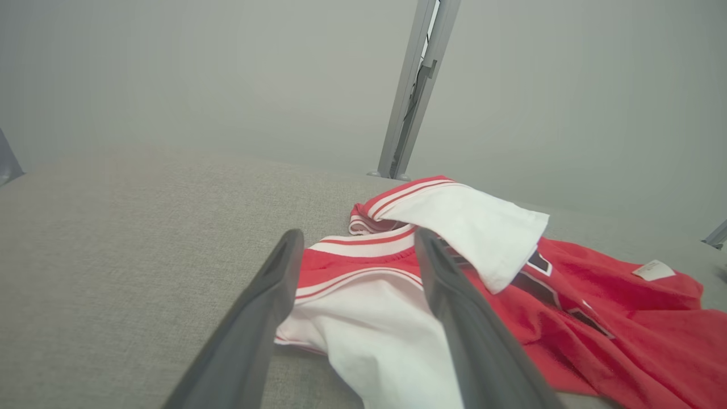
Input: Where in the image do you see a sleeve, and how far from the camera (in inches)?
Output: (x=363, y=335), 5.5 in
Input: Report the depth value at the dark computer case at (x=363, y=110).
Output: dark computer case not visible
